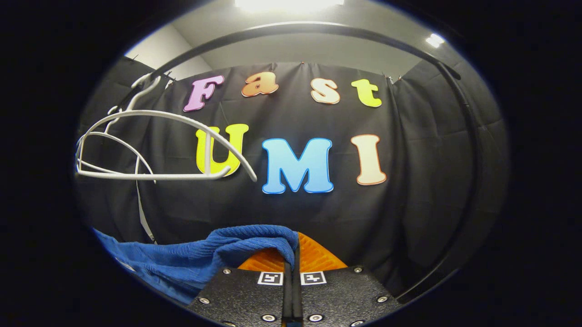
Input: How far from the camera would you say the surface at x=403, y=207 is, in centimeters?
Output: 59.3 cm
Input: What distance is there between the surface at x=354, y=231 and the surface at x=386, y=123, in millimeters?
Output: 738 mm
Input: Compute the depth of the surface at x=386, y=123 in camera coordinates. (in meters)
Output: 0.717 m
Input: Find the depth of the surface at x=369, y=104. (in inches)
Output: 29.4 in
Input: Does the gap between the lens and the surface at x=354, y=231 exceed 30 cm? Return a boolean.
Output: true
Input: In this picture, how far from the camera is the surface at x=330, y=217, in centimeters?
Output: 68.5 cm
